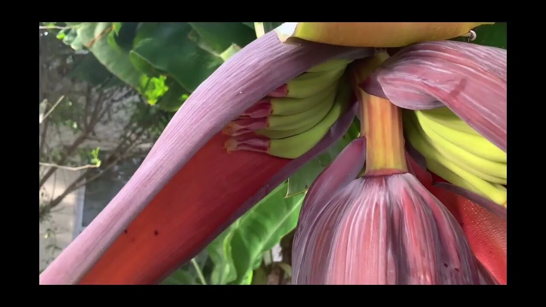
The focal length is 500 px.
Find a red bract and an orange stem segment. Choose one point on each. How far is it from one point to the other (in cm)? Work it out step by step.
Red bract: pixel (195, 174), depth ≈ 34.8 cm
Orange stem segment: pixel (383, 136), depth ≈ 38.0 cm
Difference in the image plane ≈ 14.0 cm
Depth difference = 38.0 − 34.8 = 3.2 cm
Total distance = √(difference in the image plane² + depth difference²) = √(14.0² + 3.2²) = 14.4 cm
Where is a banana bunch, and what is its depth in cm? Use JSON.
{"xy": [294, 114], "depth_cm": 38.3}
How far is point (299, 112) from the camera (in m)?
0.387
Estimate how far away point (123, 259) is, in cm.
32.5
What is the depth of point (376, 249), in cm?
31.6
